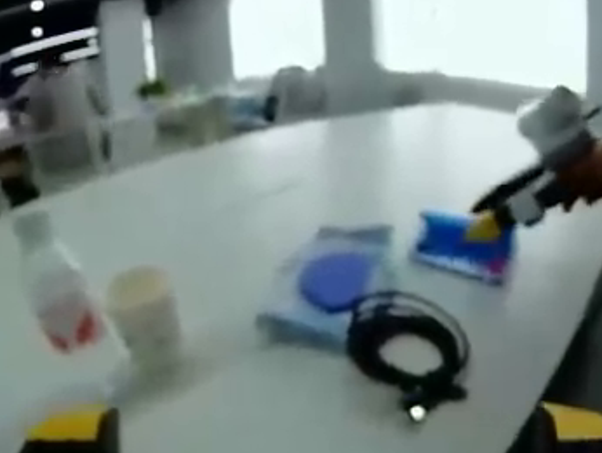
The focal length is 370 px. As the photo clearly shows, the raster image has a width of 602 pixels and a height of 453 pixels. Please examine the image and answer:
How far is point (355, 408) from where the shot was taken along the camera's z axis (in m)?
0.261

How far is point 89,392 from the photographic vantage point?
0.920ft

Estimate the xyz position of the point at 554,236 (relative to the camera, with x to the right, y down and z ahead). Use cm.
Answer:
(39.7, 0.7, 48.4)

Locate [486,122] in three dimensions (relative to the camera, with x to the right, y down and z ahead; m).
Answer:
(0.819, -0.481, 1.466)

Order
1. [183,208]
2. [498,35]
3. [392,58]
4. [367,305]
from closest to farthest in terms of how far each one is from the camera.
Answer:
[367,305] < [183,208] < [498,35] < [392,58]

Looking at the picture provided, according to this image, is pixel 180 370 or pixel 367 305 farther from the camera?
pixel 367 305

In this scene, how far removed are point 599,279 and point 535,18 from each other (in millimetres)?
2359

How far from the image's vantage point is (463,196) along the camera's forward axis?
658 mm

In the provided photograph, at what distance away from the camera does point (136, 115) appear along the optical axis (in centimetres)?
296.3

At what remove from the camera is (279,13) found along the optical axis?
371.8cm

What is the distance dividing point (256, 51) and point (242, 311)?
14.688ft

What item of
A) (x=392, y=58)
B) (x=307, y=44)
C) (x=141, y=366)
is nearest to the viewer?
(x=141, y=366)

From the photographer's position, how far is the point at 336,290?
0.392 metres

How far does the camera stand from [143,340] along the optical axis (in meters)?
0.285

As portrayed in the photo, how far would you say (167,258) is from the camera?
1.676ft

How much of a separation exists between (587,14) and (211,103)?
124.88 inches

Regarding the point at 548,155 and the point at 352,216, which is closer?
the point at 548,155

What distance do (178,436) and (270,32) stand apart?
4430 millimetres

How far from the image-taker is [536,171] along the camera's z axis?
366mm

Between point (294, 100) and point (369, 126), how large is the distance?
1291 mm

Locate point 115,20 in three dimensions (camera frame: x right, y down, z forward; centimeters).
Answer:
(-285.0, -320.6, 450.6)

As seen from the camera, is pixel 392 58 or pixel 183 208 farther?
pixel 392 58

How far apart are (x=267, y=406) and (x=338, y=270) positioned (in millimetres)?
194
